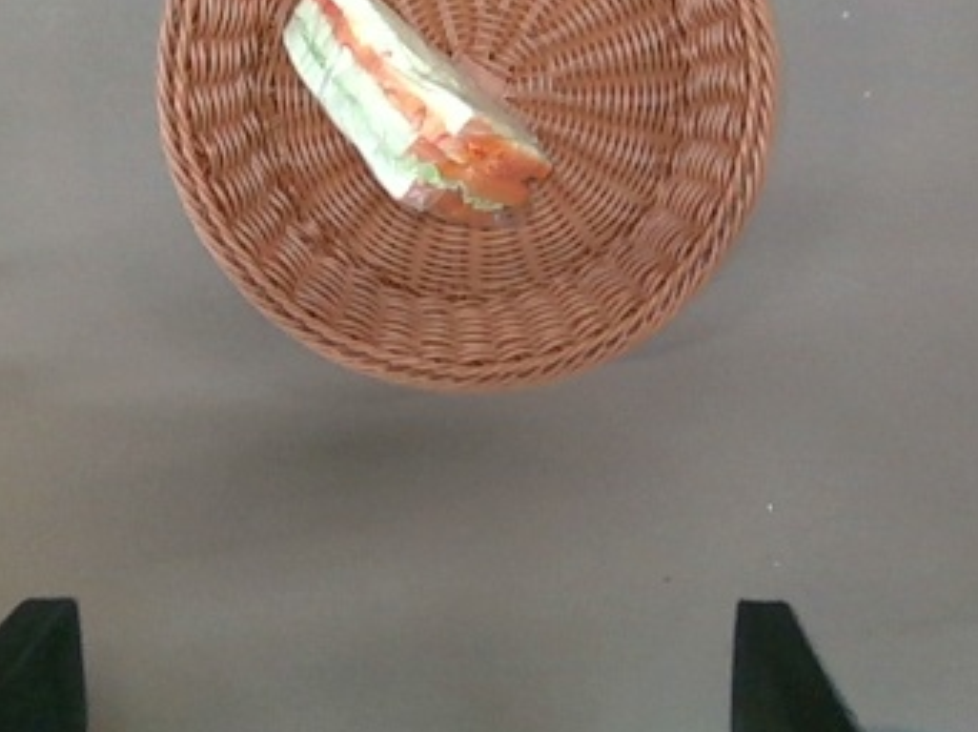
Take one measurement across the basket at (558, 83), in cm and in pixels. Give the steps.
Physical span ≈ 29.0 cm
Edge pixels: (162, 57), (773, 98)
Apparent span = √((773 - 162)² + (98 - 57)²) = 612 px
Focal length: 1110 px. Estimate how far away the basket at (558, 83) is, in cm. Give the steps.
Distance = focal length × physical span / apparent span = 1110 × 29.0 / 612 = 52.6 cm
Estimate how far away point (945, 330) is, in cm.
60.9
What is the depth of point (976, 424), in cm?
62.2
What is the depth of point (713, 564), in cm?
64.3
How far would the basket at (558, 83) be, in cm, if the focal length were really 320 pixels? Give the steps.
Distance = focal length × physical span / apparent span = 320 × 29.0 / 612 = 15.2 cm
